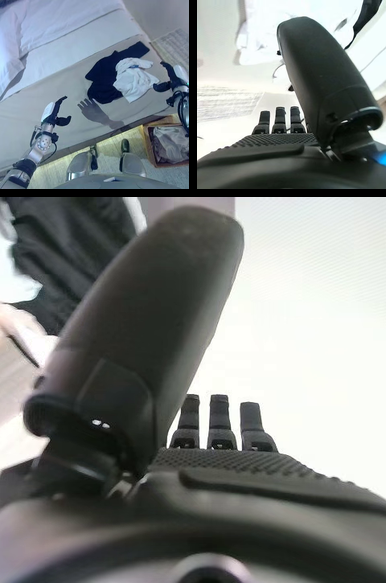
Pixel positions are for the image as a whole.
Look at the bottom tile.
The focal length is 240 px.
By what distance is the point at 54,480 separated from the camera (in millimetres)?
51

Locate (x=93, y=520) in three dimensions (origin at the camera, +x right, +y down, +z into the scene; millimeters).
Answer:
(-20, 26, 48)

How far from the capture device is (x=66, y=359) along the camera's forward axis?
54mm

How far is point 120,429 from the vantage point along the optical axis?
5.1cm

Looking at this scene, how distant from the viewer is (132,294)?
0.202 feet

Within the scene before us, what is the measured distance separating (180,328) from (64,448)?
0.130ft

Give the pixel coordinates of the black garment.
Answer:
(70, 246)

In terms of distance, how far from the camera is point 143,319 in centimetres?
6.0

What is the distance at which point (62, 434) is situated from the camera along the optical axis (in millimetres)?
54

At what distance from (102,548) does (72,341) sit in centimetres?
4.4

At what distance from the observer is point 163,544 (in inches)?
1.82

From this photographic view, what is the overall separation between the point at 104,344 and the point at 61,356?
0.010m

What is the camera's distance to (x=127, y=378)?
0.179 ft

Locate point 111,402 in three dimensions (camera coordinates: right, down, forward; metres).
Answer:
(-0.018, 0.003, 0.051)

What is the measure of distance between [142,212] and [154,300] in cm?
31.6
